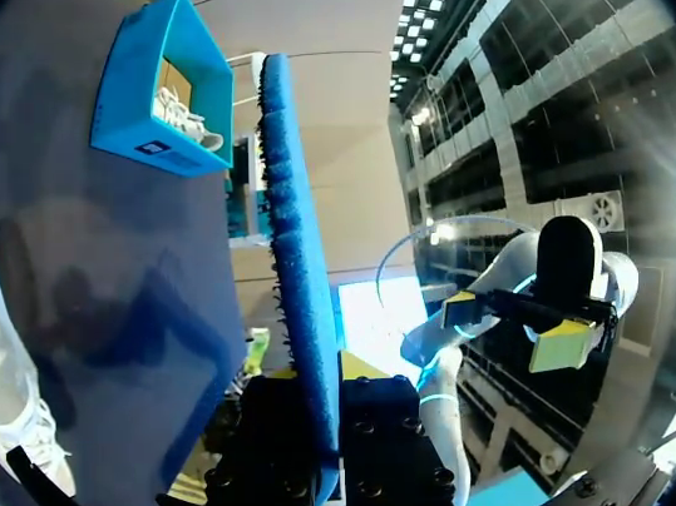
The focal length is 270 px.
true distance pixel (469, 266) to pixel (172, 75) - 19.8 ft
extra depth of pixel (442, 65) over pixel (529, 403) - 3.6 ft
pixel (469, 266) depth (from camera) - 17.8 ft
pixel (251, 70) distance from viewpoint - 6.0 ft
camera depth of pixel (427, 252) - 22.1 ft
Euclidean pixel (442, 65)–pixel (529, 403) - 24.6 ft
pixel (378, 88) depth - 7.4 ft
